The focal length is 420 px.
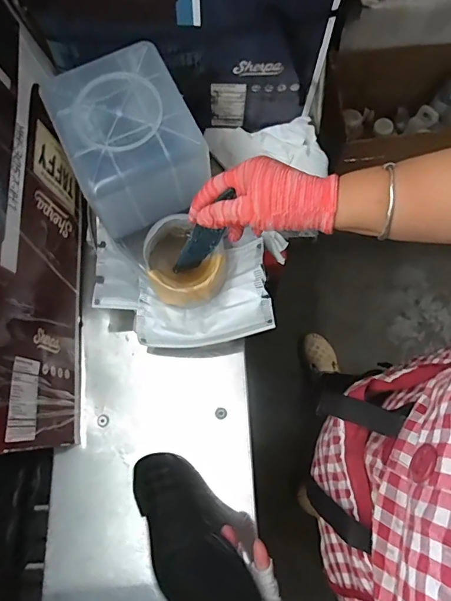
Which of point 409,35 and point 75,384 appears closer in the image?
point 75,384

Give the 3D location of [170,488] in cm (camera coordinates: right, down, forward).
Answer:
(-5.9, 20.2, 44.8)

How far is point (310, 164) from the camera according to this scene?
1.949ft

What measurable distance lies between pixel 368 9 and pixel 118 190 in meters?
0.940

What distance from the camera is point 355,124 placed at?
1.193 metres

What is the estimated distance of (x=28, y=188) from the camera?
46.3 cm

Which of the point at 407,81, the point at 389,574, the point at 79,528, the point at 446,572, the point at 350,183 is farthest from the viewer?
the point at 407,81

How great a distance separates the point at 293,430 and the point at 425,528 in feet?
3.176

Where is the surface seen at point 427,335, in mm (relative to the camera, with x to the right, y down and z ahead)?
(623, 108, 1290)

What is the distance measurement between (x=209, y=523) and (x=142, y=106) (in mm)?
429

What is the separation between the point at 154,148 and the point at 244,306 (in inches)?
8.03

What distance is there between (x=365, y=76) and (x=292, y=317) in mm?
723

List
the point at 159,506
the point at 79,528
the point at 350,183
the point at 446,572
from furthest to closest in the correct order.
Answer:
1. the point at 79,528
2. the point at 159,506
3. the point at 350,183
4. the point at 446,572

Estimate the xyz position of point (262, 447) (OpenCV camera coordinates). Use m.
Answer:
(0.098, 0.391, 1.107)

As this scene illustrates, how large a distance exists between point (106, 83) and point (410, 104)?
1145 millimetres

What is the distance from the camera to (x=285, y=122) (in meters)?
0.599

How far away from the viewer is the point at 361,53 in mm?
1108

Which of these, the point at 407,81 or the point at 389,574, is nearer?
the point at 389,574

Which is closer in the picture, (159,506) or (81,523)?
(159,506)

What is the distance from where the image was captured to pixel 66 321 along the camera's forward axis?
0.521 meters

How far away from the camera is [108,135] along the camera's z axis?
41.1 cm

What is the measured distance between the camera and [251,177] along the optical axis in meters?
0.367

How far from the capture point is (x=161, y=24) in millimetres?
452
